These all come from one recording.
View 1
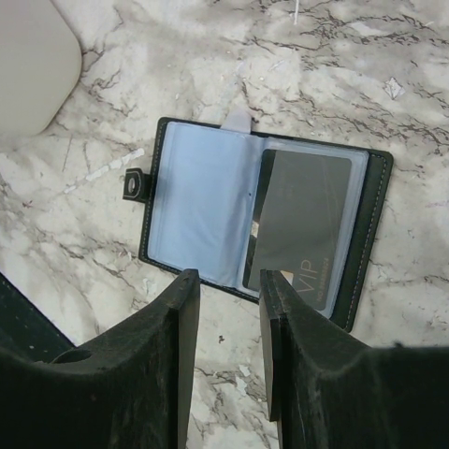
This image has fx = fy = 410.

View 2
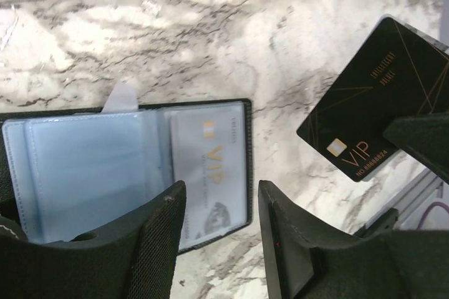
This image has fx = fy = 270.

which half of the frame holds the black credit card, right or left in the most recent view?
right
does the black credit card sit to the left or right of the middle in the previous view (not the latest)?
right
